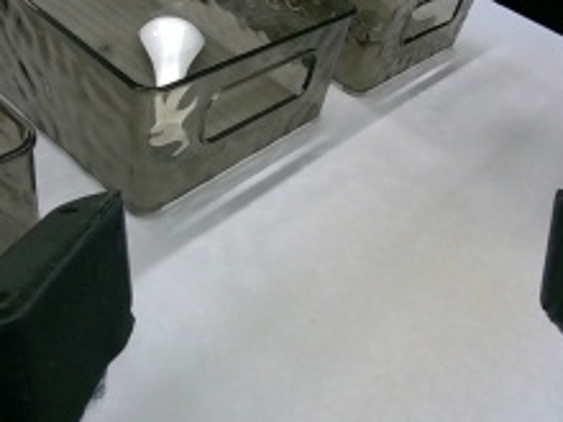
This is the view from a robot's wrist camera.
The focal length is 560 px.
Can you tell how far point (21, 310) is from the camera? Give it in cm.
6.7

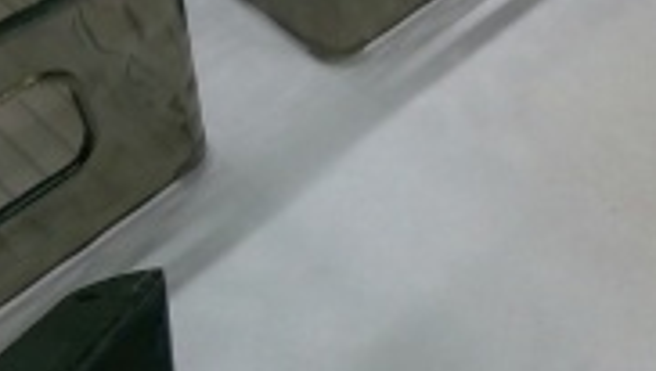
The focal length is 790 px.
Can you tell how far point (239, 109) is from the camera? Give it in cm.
23.9

